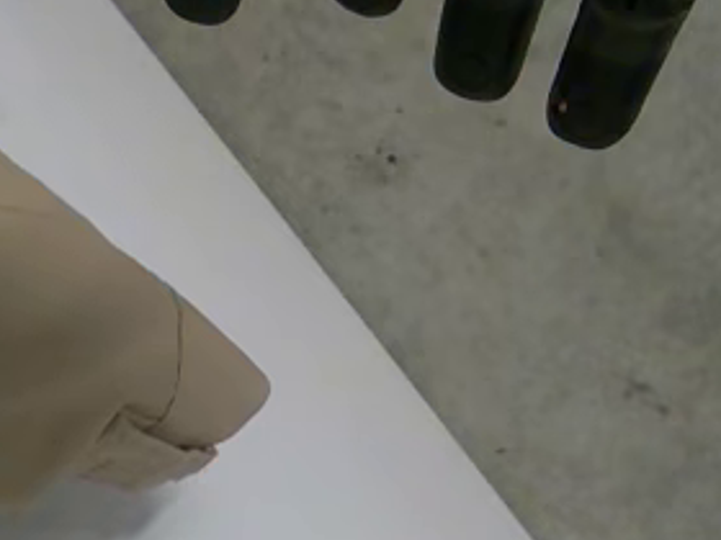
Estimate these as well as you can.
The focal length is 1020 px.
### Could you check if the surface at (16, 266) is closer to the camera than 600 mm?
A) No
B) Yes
B) Yes

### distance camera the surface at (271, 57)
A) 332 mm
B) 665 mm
B) 665 mm

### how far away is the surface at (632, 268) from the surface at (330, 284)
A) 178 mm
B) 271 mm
A) 178 mm

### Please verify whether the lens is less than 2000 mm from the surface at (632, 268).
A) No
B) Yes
B) Yes

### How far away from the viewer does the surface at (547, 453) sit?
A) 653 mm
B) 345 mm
A) 653 mm

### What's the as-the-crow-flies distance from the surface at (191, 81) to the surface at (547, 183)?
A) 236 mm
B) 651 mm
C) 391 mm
A) 236 mm

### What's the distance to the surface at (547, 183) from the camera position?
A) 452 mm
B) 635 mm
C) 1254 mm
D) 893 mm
B) 635 mm

